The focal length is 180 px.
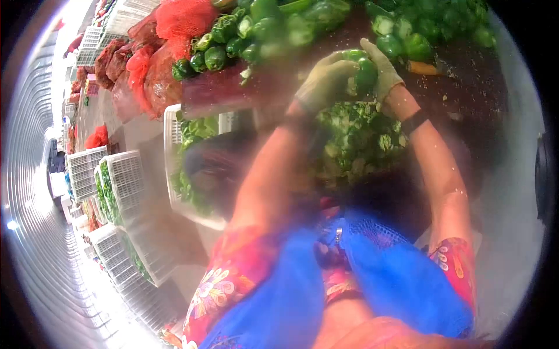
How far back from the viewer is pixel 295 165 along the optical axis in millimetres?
277

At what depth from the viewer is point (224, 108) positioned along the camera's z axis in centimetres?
47.7

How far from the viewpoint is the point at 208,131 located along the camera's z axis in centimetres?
64.7

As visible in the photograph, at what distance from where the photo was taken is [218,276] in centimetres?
18.1

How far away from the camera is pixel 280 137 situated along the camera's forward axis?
302 millimetres

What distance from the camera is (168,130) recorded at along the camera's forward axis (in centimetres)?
68.9

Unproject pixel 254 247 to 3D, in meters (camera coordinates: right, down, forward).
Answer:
(-0.029, 0.090, 0.221)

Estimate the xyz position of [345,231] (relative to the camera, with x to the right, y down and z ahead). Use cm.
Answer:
(10.6, 8.3, 25.5)

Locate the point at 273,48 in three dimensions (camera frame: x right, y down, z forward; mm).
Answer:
(-9, -331, 370)

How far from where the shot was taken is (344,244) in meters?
0.22

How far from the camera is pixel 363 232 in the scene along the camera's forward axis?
250 mm

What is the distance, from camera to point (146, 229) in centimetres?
97.7
